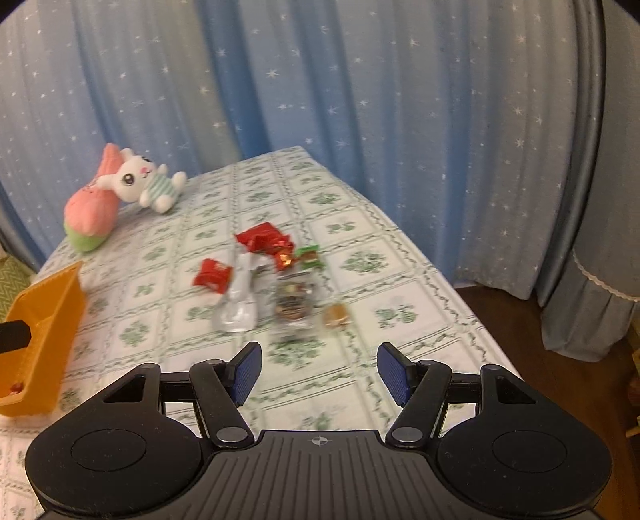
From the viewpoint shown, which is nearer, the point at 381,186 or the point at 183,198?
the point at 183,198

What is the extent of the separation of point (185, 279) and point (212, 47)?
0.636 metres

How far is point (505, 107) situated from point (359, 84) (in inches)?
19.79

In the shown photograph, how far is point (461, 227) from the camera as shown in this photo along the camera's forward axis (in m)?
1.041

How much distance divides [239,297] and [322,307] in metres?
0.091

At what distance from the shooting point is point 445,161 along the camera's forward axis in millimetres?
767

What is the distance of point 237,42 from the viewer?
0.608 metres

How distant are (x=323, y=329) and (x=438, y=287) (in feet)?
0.422

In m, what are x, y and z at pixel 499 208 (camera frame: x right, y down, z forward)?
(0.685, -0.259, 0.968)

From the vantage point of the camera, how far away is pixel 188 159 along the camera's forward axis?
812 mm

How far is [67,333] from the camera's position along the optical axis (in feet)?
1.040

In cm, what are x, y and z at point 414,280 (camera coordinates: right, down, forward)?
(10.4, 0.3, 31.4)

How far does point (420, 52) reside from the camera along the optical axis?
0.579 meters

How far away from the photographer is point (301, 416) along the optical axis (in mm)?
224

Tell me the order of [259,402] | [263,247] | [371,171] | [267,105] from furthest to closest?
[371,171] → [267,105] → [263,247] → [259,402]

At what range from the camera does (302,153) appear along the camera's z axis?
27.38 inches

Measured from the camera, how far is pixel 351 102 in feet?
2.435

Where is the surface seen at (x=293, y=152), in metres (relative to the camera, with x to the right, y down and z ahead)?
(-0.064, -0.321, 0.724)

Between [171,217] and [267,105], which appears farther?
[267,105]

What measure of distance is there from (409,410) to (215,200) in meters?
0.586

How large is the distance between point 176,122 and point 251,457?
94.7 centimetres

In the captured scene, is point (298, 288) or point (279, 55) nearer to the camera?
point (298, 288)

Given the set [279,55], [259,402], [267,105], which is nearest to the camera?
[259,402]
